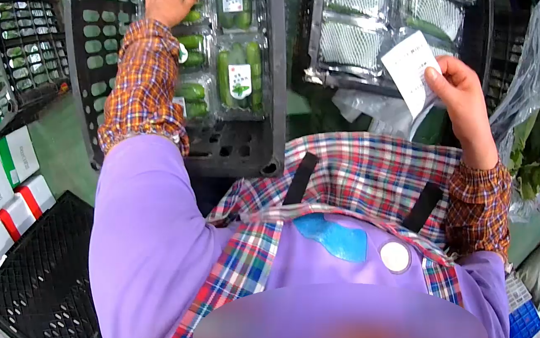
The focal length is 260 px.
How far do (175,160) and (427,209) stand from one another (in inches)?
14.23

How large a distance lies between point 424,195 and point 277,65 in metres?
0.292

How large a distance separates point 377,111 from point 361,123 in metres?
0.113

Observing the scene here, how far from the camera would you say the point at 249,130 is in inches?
19.52

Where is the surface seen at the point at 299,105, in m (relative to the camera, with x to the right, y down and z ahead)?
(0.072, -0.151, 0.603)

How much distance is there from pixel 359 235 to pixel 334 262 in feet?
0.145

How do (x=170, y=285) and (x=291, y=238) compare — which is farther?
(x=291, y=238)

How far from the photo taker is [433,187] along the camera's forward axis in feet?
1.102

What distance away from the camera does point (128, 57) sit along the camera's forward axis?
30.0 cm

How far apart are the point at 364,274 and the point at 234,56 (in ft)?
1.369

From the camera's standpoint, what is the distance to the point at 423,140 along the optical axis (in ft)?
1.959

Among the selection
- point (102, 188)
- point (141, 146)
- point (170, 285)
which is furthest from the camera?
point (141, 146)

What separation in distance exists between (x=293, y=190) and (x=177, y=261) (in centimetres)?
34.6

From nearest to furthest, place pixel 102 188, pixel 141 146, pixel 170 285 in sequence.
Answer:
1. pixel 170 285
2. pixel 102 188
3. pixel 141 146

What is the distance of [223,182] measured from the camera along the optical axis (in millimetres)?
375

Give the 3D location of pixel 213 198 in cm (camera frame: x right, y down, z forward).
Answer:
(-8.2, 4.4, 36.3)

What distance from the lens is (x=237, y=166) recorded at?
0.387 metres

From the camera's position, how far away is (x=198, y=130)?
0.530m

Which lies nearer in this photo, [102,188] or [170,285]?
[170,285]

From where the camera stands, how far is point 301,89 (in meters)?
0.572

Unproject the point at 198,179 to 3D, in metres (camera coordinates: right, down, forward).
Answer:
(-0.106, 0.017, 0.373)

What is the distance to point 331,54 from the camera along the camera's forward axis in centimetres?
45.8
